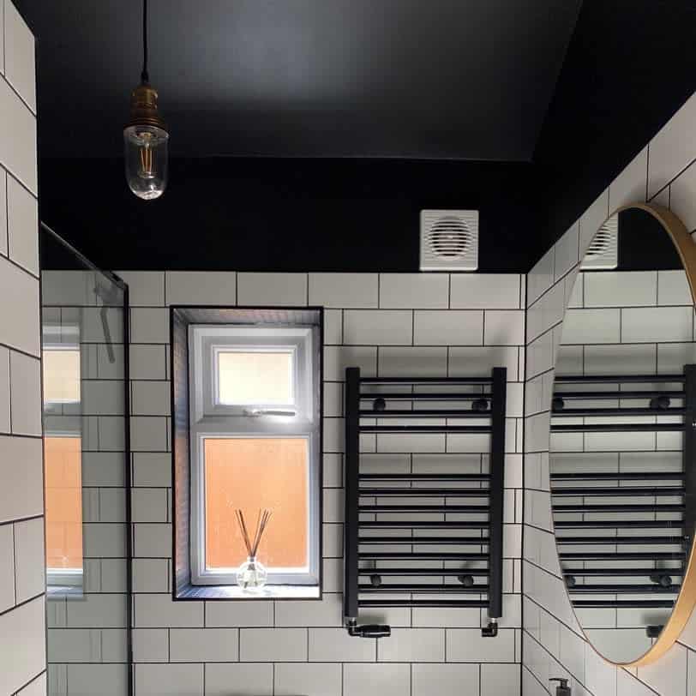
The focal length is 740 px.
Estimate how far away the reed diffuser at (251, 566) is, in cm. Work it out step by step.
Opposite edges: (260, 510), (260, 593)
True span ≈ 28.0 cm
Span in pixels = 593 − 510 = 83 px
Depth = focal length × true span / span in pixels = 740 × 28.0 / 83 = 249.6 cm
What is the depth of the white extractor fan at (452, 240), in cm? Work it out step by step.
Opposite edges: (449, 209), (449, 271)
True span ≈ 19.4 cm
Span in pixels = 271 − 209 = 62 px
Depth = focal length × true span / span in pixels = 740 × 19.4 / 62 = 231.5 cm
